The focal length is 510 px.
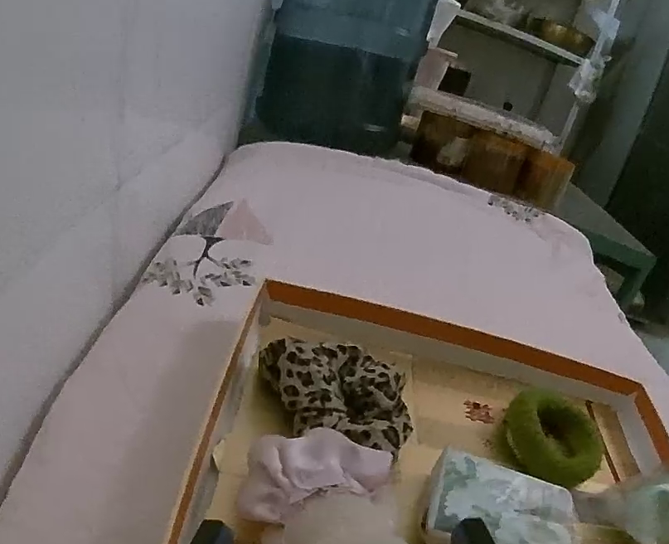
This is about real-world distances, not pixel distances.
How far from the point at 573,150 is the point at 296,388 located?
2146 millimetres

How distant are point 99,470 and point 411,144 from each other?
2.704 ft

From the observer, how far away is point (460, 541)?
9.8cm

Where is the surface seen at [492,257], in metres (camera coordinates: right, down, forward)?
(0.178, -0.021, 0.563)

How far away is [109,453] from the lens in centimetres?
22.2

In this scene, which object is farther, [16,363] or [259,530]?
[16,363]

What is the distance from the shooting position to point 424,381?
321 mm

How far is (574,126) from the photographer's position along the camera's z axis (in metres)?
1.889

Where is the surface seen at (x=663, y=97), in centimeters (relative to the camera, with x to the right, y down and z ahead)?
(117.6, -72.7, 152.5)

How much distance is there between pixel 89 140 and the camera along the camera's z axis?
0.891 ft

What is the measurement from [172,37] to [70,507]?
1.131ft

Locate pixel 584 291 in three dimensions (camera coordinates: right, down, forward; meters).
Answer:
(0.303, 0.011, 0.569)

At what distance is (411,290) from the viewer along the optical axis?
0.440 metres

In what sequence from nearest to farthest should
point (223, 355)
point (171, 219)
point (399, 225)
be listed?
point (223, 355)
point (171, 219)
point (399, 225)

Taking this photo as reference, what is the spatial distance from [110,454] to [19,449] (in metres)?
0.057

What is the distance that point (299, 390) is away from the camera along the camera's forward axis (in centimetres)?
24.8

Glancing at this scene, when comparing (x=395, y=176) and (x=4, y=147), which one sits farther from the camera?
(x=395, y=176)

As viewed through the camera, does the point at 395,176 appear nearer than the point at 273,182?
No

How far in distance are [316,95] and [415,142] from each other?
198 mm

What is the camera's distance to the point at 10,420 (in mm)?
212

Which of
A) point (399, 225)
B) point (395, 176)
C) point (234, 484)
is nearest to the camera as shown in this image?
point (234, 484)

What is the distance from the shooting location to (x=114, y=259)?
352 mm

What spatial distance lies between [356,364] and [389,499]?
0.089 meters
